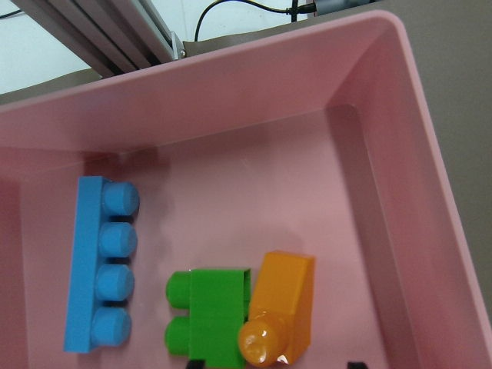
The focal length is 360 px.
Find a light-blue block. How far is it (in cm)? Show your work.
Position in the image: (100, 282)
Endpoints: (96, 346), (111, 181)
Size in pixels = √((111 − 96)² + (346 − 181)²) = 166 px
Physical size ≈ 12.1 cm
Depth = focal length × physical size / size in pixels = 360 × 12.1 / 166 = 26.2 cm
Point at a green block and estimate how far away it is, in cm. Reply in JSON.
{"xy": [217, 301], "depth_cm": 24.2}
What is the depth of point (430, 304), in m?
0.21
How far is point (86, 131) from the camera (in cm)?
26.2
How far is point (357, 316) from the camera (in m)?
0.26
